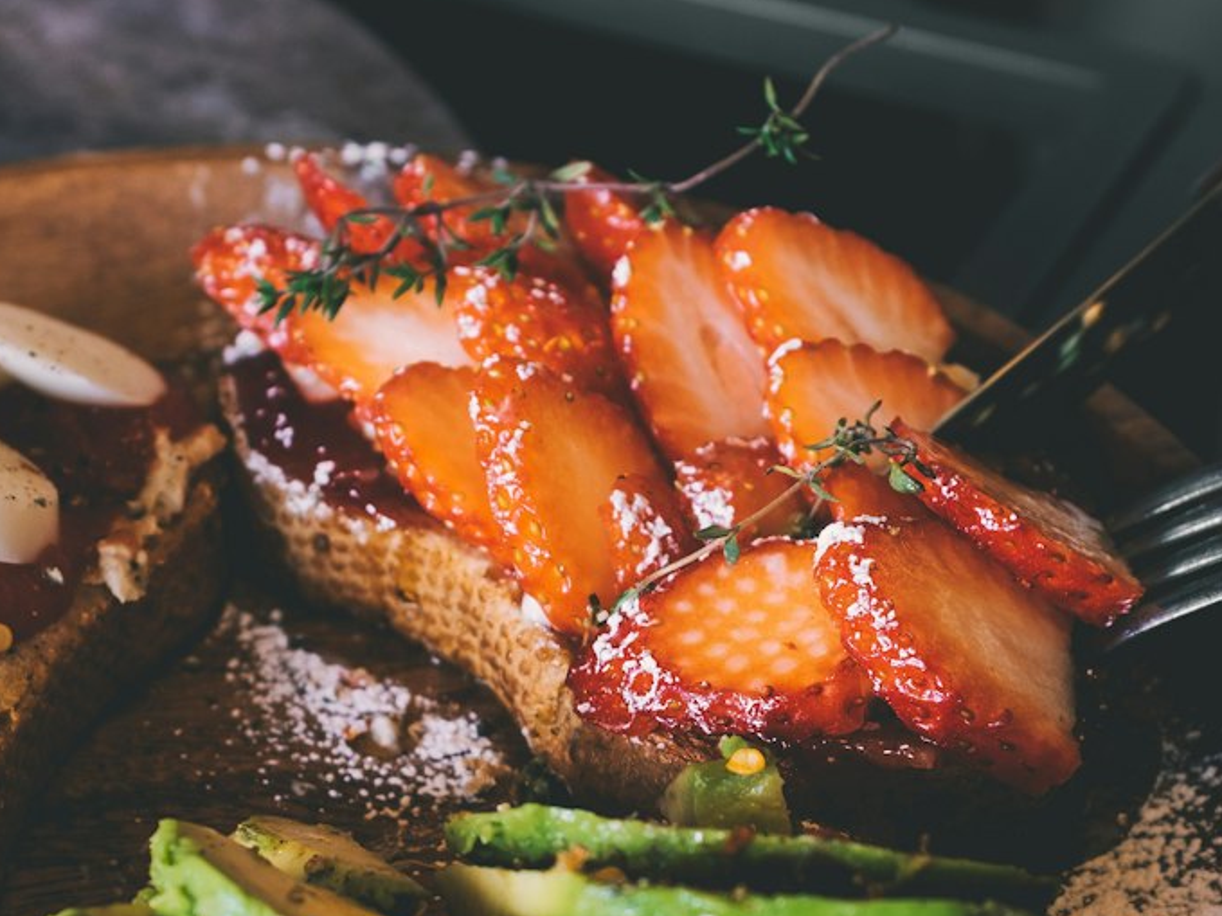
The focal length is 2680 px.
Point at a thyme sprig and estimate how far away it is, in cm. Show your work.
Location: (528, 213)
Edge pixels: (258, 299), (893, 35)
Apparent size = √((893 - 258)² + (299 - 35)²) = 688 px
Actual size ≈ 11.1 cm
Depth = focal length × actual size / apparent size = 2680 × 11.1 / 688 = 43.2 cm
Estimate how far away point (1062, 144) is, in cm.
53.2
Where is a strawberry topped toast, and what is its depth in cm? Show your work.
Location: (648, 475)
Edge pixels: (195, 256), (1069, 670)
Apparent size = √((1069 - 195)² + (670 - 256)²) = 967 px
Actual size ≈ 15.0 cm
Depth = focal length × actual size / apparent size = 2680 × 15.0 / 967 = 41.6 cm
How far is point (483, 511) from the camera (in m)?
0.42
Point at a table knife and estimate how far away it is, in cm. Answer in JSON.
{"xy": [1163, 270], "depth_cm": 39.9}
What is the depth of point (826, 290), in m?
0.43
